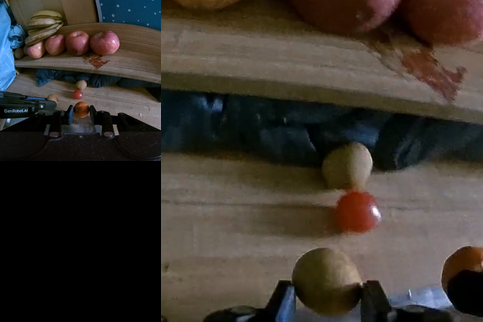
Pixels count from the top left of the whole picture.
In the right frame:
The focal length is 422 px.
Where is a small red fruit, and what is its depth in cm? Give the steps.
Pixel: (356, 212)
Edges: (348, 191), (363, 232)
Span in the image = sqrt((363 - 348)**2 + (232 - 191)**2) = 44 px
Real span ~ 2.4 cm
Depth = focal length * real span / span in the image = 422 * 2.4 / 44 = 23.0 cm
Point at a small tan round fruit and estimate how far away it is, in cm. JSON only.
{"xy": [325, 280], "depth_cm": 15.2}
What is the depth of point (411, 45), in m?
0.245
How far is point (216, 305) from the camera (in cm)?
19.5
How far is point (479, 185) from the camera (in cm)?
29.7
